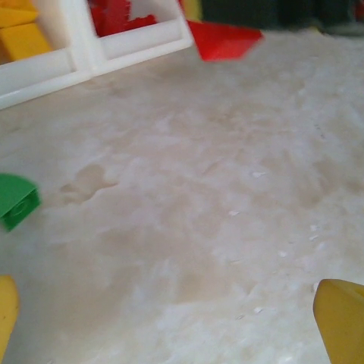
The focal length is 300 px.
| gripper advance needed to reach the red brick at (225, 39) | 91 mm |
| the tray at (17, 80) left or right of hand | left |
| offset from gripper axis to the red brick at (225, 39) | right 29 mm, up 72 mm |
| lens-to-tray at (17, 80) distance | 224 mm |
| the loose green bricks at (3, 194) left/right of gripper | left |
